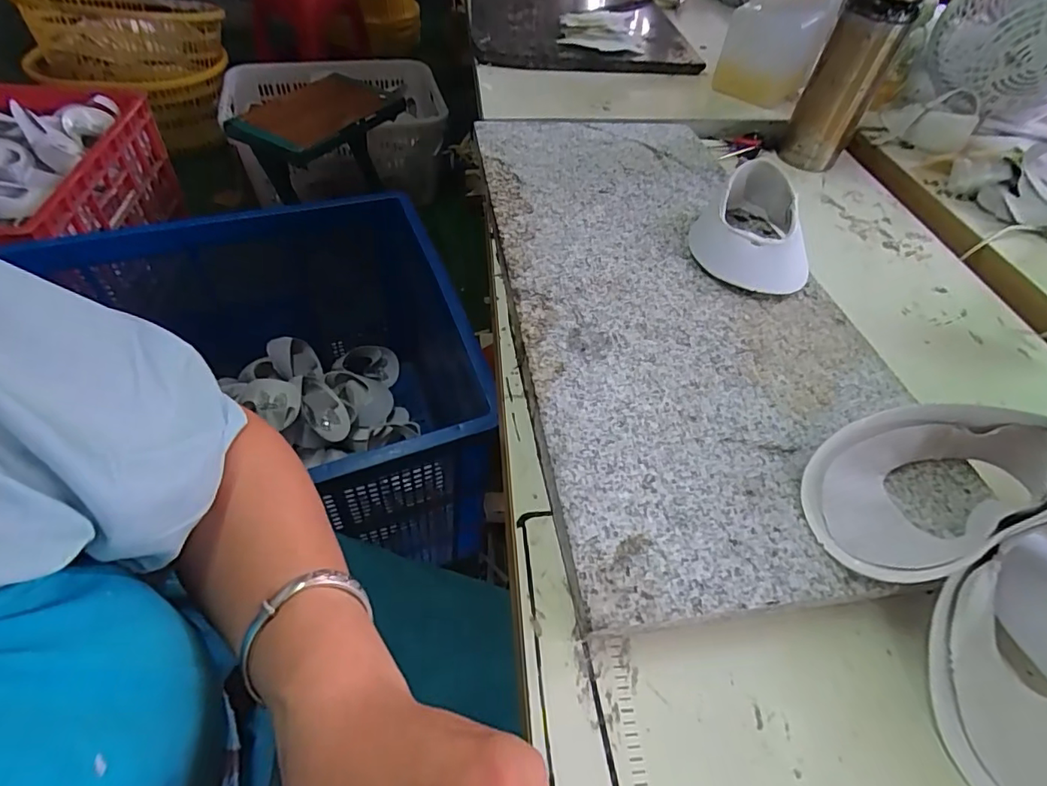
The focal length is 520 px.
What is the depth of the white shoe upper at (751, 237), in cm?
51.9
